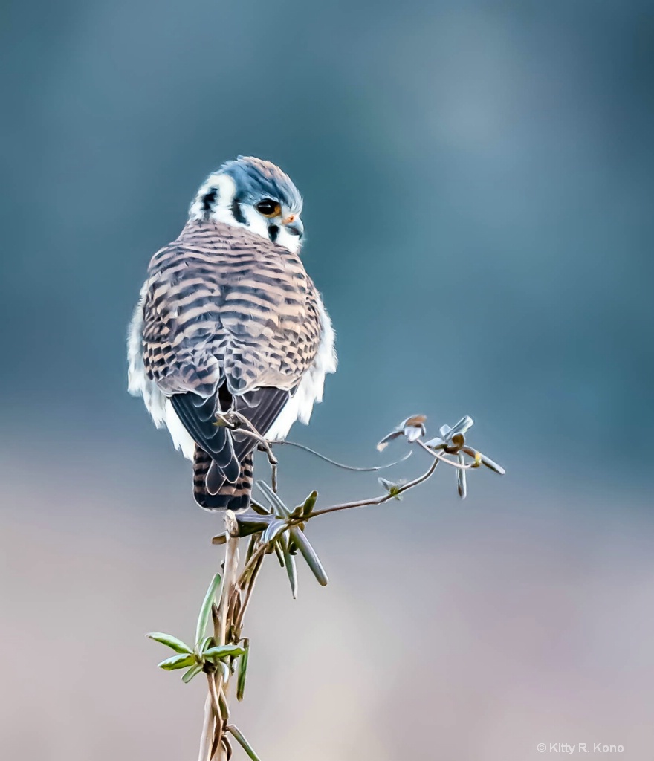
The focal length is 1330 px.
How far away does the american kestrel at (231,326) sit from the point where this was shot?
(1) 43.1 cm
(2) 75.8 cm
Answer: 2
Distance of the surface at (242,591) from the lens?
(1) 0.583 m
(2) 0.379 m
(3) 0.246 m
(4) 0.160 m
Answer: 1
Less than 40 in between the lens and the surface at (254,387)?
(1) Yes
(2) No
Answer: 1
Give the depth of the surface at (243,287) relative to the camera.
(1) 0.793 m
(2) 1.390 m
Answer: 1
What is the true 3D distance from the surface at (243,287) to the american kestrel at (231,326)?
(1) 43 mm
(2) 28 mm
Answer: 1
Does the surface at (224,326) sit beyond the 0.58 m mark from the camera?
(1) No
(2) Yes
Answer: 2
